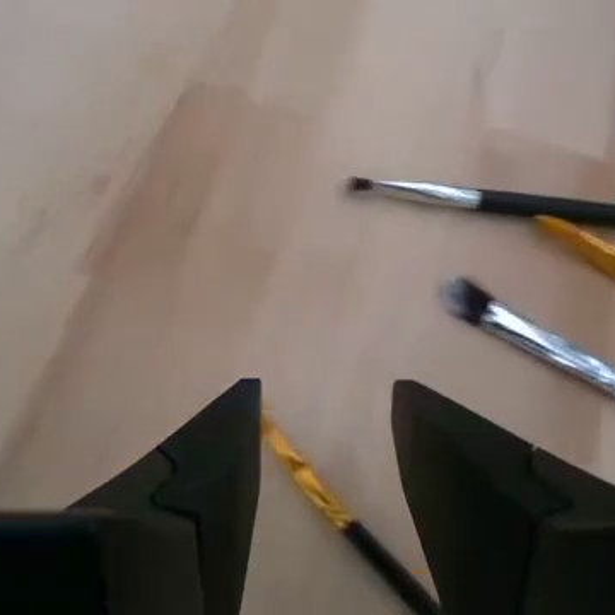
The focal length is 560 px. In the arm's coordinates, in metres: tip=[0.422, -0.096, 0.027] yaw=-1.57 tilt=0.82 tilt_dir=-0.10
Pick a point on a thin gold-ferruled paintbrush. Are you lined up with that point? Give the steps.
Thin gold-ferruled paintbrush: pixel (311, 482)
Spot straight below the gripper: (308, 443)
Gap right in the picture ≈ 0.000 m
Gap up in the picture ≈ -0.010 m
Picture right, in the arm's axes = (cos(yaw), sin(yaw)) = (cos(-1.57), sin(-1.57)) = (0.001, -1.000)
Picture up, in the arm's axes = (-sin(yaw), cos(yaw)) = (1.000, 0.001)
Move = gap right * picture right + gap up * picture up = 0.000 * (0.001, -1.000) + (-0.010) * (1.000, 0.001) = (-0.010, 0.000) m
Goal = tip + move = (0.422, -0.096) + (-0.010, 0.000) = (0.412, -0.096) m
Length of the move = sqrt((-0.010)^2 + 0.000^2) = 0.010 m
Lined up (within 0.02 m)? 0.010 < 0.02, so yes
